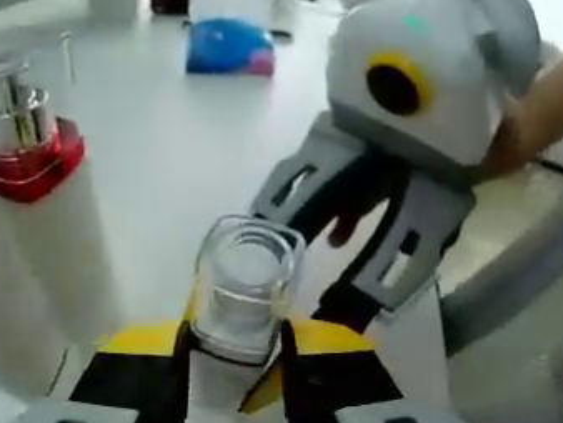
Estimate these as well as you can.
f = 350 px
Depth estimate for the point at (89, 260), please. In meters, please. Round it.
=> 0.13 meters
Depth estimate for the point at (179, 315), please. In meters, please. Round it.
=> 0.20 meters
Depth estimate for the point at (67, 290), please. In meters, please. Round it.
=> 0.12 meters
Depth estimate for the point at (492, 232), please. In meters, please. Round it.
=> 1.51 meters
